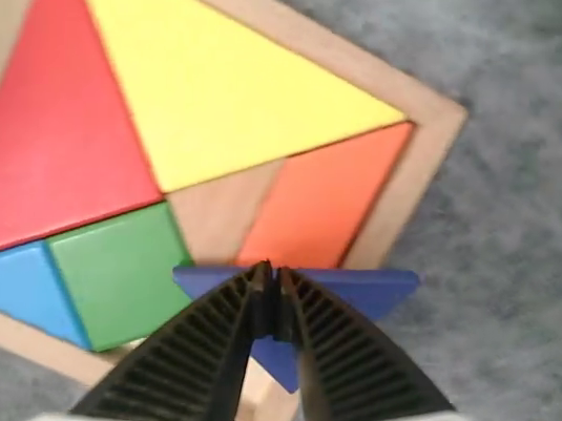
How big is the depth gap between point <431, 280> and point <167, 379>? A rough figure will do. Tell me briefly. Around 6 cm deeper.
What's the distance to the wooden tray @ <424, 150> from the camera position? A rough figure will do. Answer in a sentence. It's 13 cm away.
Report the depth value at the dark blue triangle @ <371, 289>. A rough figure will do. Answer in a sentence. It's roughly 12 cm from the lens.
